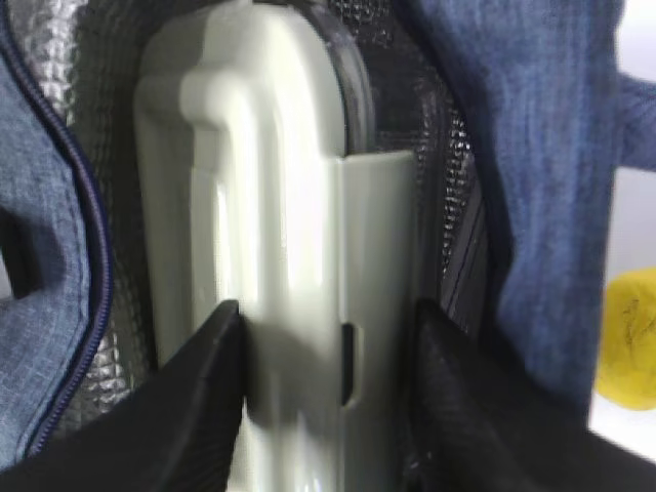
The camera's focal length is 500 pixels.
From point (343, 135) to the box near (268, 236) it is 25 mm.
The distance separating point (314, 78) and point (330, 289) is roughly 39 mm.
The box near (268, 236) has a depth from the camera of 99 mm.
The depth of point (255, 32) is 98 mm.
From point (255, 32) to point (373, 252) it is 48 mm.
